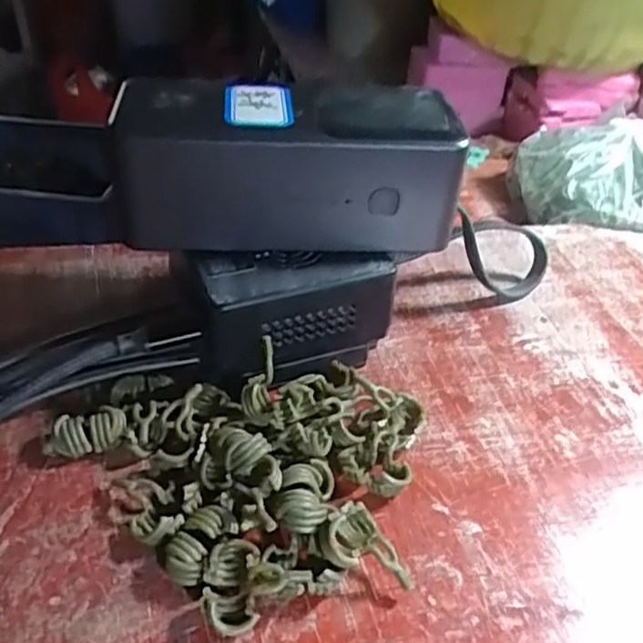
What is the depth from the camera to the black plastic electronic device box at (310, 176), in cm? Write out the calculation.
Edge pixels: (112, 159), (464, 167)
Real span parallel to the image plane ≈ 13.6 cm
Span in pixels = sqrt((464 - 112)^2 + (167 - 159)^2) = 352 px
Focal length ≈ 660 px
Depth = focal length * real span / span in pixels = 660 * 13.6 / 352 = 25.5 cm
